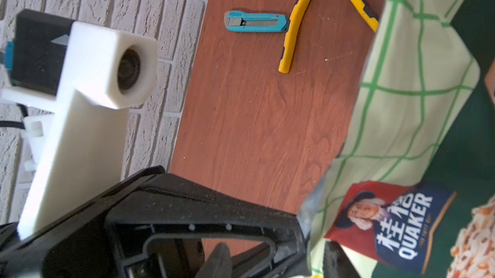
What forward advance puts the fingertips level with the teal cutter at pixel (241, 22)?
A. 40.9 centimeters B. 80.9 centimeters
A

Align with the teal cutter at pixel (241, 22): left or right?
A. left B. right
A

